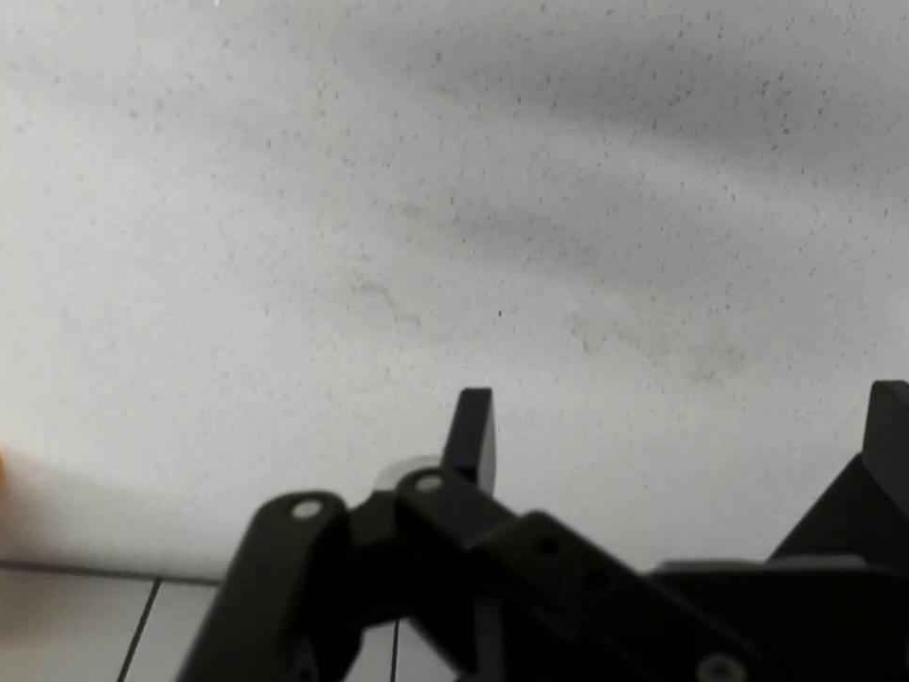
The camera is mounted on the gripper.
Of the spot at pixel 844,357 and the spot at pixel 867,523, the spot at pixel 844,357 is lower.
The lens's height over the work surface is 36.1 cm.
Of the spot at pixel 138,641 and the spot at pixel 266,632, the spot at pixel 138,641 is lower.
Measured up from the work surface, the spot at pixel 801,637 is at 32.2 cm.
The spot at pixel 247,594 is 31.0 cm above the work surface.
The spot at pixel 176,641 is 5.4 cm above the work surface.
